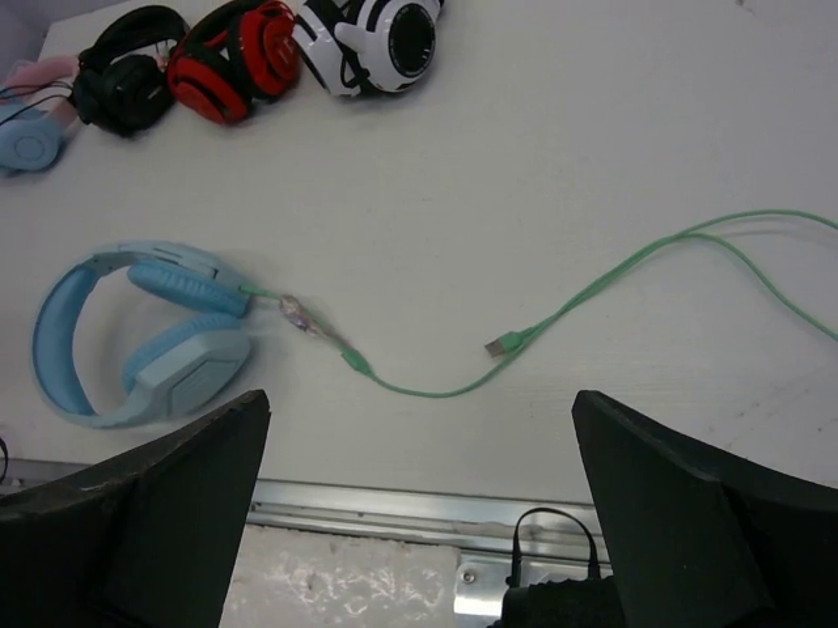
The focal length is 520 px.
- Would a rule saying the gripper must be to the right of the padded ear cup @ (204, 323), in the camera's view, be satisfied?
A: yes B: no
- A
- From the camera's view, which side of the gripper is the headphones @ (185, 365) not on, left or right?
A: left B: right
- B
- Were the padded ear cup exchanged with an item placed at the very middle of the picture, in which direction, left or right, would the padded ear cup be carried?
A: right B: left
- A
